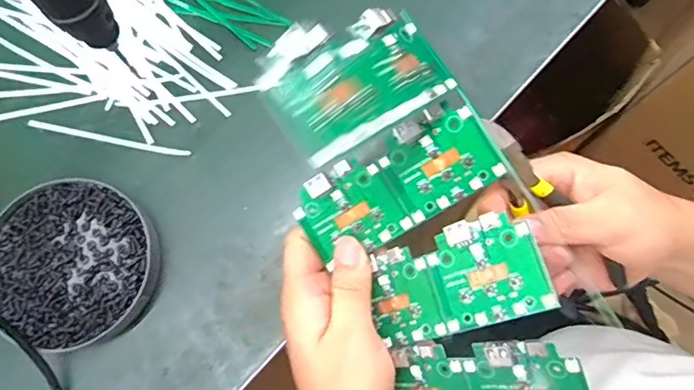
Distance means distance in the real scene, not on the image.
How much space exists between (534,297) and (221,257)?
8.28 inches

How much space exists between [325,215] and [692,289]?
262mm

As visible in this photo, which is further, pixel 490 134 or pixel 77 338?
pixel 77 338

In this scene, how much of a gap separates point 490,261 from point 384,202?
0.222 ft

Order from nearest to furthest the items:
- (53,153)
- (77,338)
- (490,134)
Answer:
(490,134)
(77,338)
(53,153)

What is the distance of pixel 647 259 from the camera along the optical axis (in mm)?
304

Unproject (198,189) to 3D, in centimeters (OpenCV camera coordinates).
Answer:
(-10.8, -0.4, 37.2)

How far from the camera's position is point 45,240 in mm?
351

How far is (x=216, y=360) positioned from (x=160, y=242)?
0.09 meters

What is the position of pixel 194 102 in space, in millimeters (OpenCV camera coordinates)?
(-115, -70, 390)

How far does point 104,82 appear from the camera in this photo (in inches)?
15.32

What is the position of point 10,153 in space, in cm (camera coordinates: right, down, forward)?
(-25.0, -3.1, 38.2)

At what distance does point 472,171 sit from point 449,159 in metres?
0.01

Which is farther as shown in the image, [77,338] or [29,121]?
[29,121]

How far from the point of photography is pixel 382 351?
0.28 meters

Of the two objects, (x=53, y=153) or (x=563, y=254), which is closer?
(x=563, y=254)

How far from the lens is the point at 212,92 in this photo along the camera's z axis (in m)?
0.39

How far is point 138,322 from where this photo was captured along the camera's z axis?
1.111 feet

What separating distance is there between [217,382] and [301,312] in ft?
0.33

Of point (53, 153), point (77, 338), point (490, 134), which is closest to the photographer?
point (490, 134)

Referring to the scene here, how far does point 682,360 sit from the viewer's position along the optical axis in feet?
1.21

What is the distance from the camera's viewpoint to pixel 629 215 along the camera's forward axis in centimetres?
29.1

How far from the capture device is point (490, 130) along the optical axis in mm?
282
